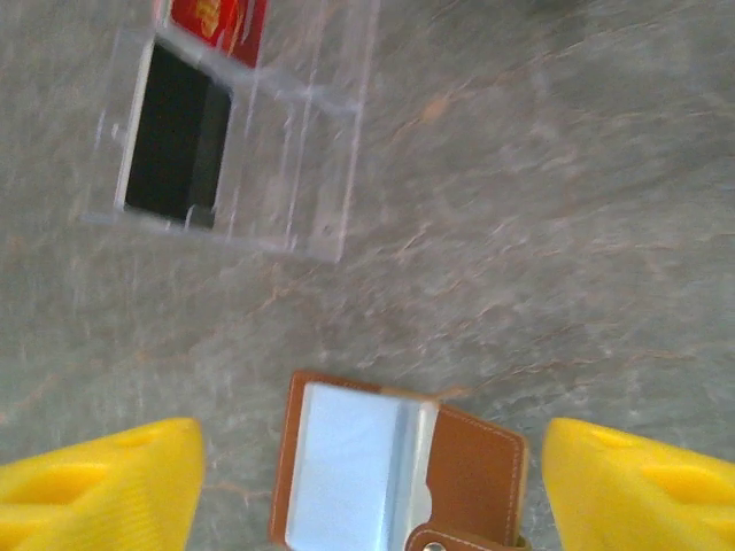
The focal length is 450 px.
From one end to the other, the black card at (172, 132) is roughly 8.4 cm.
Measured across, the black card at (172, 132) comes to 5.0 cm.
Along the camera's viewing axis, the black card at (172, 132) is 23.4 cm out.
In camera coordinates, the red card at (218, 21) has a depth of 24.4 cm.
